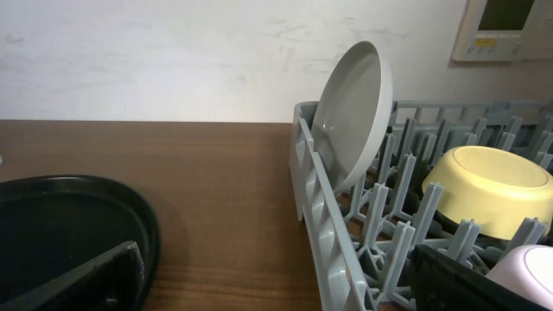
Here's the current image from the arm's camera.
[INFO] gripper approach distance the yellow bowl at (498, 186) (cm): 15
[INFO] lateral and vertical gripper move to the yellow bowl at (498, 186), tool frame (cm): right 21 / down 6
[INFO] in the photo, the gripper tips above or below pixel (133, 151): below
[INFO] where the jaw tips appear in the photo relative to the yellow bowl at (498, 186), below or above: below
